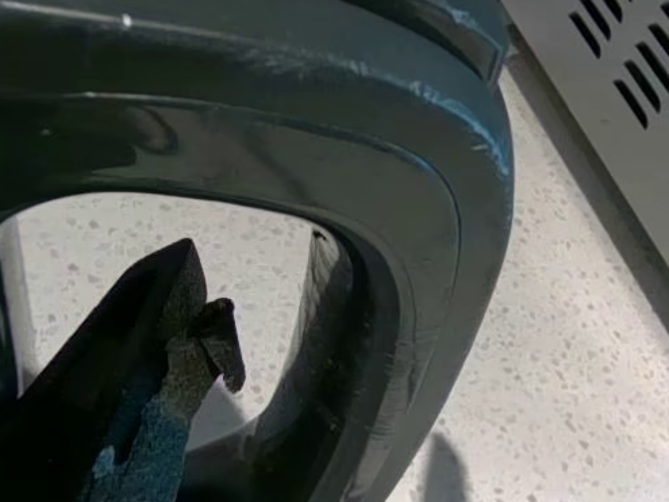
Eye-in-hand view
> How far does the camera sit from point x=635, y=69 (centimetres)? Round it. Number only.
32
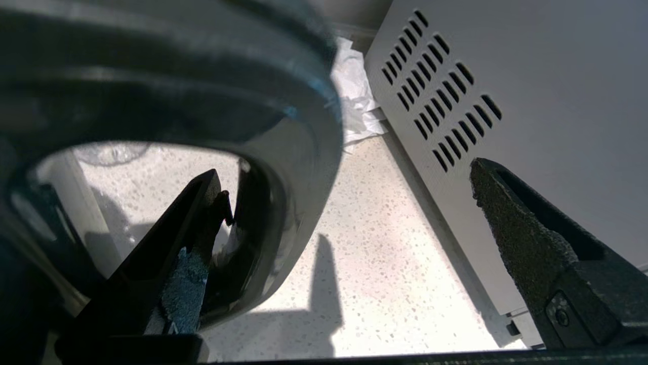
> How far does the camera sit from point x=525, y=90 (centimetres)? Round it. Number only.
22
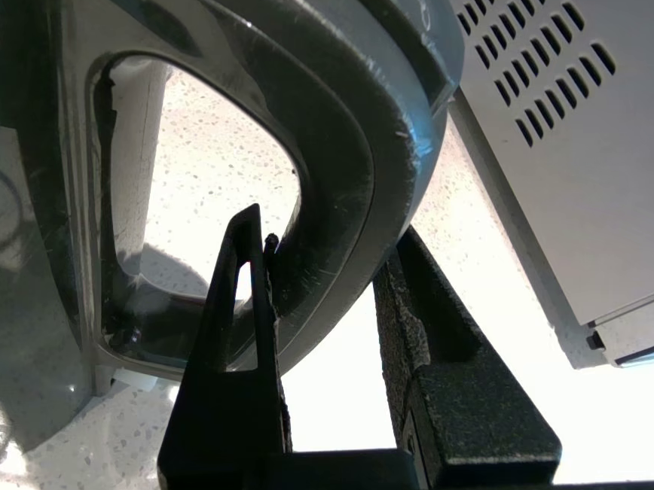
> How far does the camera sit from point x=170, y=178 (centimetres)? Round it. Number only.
29
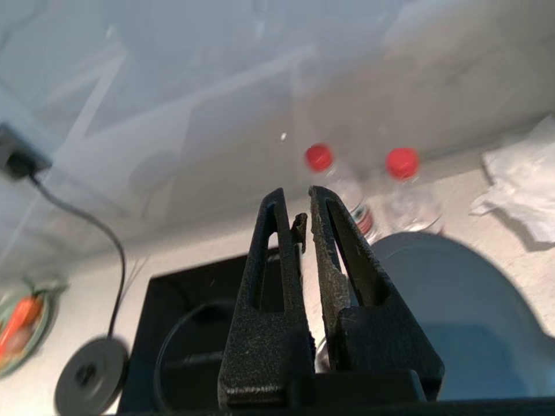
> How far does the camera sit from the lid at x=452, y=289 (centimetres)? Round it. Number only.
22
